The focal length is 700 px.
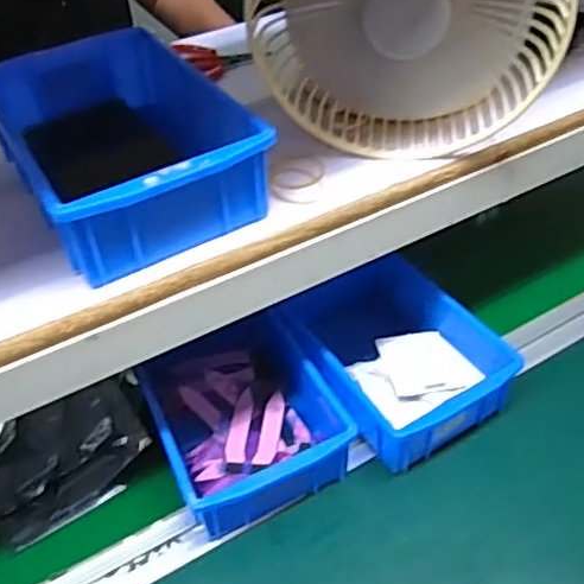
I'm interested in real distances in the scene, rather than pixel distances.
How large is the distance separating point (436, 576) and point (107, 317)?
0.305 meters

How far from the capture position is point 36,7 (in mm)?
905

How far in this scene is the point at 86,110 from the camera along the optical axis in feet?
1.693

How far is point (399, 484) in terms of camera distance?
0.564 m

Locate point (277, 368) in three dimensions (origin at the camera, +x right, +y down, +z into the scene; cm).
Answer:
(-1.3, 6.8, 63.0)

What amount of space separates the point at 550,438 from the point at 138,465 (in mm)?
342

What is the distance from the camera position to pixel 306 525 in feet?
1.771

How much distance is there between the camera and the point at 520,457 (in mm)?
582

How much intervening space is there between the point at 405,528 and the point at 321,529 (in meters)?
0.064

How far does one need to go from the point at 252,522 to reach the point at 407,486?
12.6cm

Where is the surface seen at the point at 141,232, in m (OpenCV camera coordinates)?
(-0.084, -0.034, 0.398)

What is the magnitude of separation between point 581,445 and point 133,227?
0.417 m

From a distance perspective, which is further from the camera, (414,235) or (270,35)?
(414,235)

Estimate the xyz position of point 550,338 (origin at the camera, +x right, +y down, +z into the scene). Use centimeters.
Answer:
(24.7, 4.5, 66.5)

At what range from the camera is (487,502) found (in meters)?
0.557

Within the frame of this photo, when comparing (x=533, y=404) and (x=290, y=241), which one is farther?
(x=533, y=404)

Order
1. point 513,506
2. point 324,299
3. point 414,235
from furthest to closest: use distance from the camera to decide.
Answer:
1. point 324,299
2. point 513,506
3. point 414,235

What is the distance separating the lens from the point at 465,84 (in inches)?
19.22

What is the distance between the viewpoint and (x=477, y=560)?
0.525 metres

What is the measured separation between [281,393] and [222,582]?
0.159m

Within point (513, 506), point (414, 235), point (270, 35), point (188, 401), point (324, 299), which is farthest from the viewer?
point (324, 299)

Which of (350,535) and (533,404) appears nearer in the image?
(350,535)

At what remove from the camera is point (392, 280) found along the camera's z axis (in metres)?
0.675
